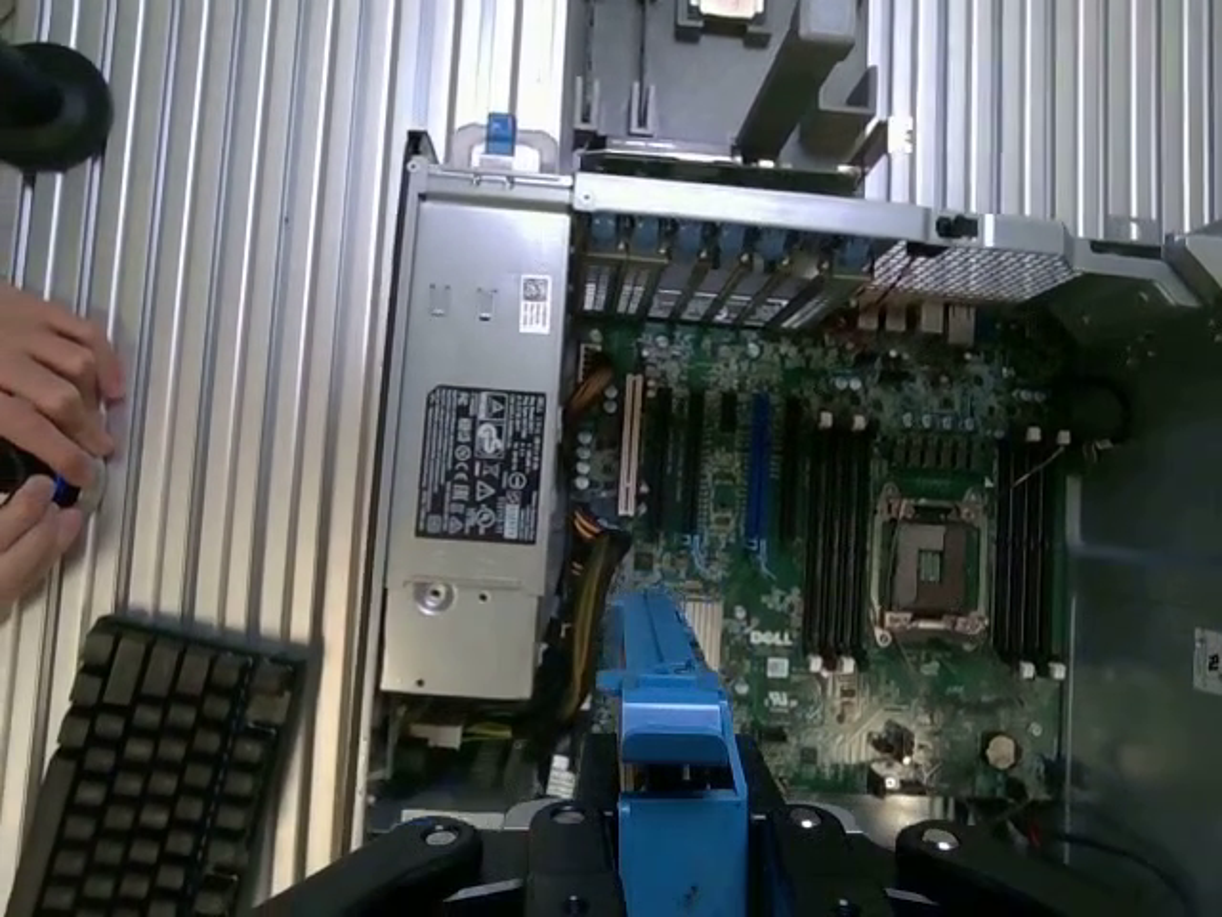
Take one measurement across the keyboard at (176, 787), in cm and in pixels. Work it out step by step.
Physical span: about 12.2 cm
Opposite edges: (53, 752), (261, 812)
Span in pixels = sqrt((261 - 53)^2 + (812 - 752)^2) = 216 px
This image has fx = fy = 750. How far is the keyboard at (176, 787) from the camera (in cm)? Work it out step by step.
Depth = focal length * physical span / span in pixels = 750 * 12.2 / 216 = 42.4 cm
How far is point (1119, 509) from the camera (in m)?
0.444
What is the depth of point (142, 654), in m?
0.428
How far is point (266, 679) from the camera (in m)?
0.434
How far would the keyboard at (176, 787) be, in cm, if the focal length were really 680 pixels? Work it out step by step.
Depth = focal length * physical span / span in pixels = 680 * 12.2 / 216 = 38.4 cm
